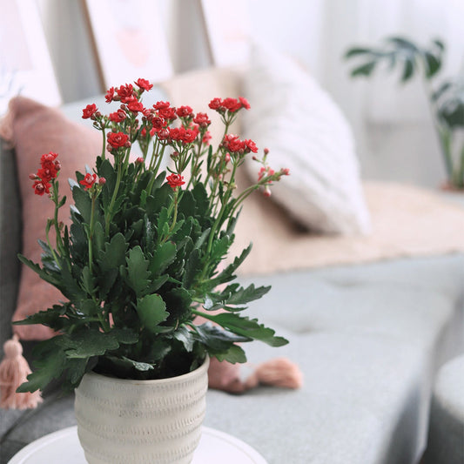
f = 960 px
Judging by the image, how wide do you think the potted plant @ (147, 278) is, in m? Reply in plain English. Side to side, the width of the potted plant @ (147, 278) is about 0.247 m.
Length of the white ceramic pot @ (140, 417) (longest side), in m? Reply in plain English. A ruler laid along the white ceramic pot @ (140, 417) would read about 0.126 m.
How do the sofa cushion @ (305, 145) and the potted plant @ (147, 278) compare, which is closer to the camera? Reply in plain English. Comparing the sofa cushion @ (305, 145) with the potted plant @ (147, 278), the nearer to the camera is the potted plant.
